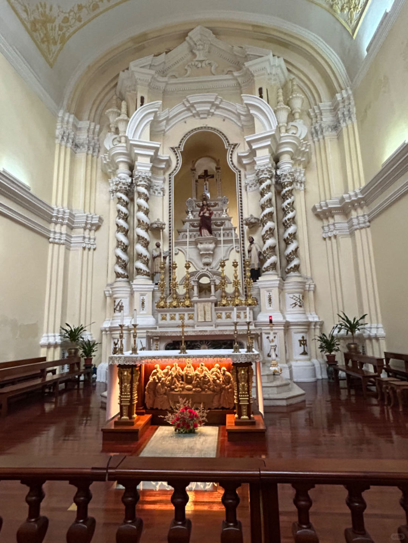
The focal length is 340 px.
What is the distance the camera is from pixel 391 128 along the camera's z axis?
280 inches

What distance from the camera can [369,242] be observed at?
8445 mm

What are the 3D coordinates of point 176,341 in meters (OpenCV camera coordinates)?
(-0.66, 1.70, 8.28)

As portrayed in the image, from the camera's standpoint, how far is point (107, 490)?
9.14 feet

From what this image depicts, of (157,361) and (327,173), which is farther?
(327,173)

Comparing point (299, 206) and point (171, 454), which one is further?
point (299, 206)

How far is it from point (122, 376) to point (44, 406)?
2.56 metres

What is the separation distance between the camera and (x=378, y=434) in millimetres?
3990

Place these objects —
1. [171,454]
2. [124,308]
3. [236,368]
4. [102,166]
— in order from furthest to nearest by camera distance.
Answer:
[102,166] > [124,308] > [236,368] > [171,454]

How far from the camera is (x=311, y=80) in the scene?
1026 centimetres

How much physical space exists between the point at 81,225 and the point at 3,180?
300cm

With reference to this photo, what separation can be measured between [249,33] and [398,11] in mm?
5133

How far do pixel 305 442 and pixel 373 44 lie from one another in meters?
8.31

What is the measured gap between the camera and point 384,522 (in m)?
2.21

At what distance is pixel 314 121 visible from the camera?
10070mm

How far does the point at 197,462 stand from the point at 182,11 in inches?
480

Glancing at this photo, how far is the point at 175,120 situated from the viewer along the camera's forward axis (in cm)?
1055

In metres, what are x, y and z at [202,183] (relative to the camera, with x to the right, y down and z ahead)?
(-0.05, -2.77, 10.80)

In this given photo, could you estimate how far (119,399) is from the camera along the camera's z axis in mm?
4301

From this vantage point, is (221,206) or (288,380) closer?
(288,380)

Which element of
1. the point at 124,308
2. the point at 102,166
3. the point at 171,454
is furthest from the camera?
the point at 102,166

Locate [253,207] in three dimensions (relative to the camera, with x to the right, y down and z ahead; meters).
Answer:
(1.41, -1.83, 9.81)

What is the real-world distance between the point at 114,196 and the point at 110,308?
332 centimetres
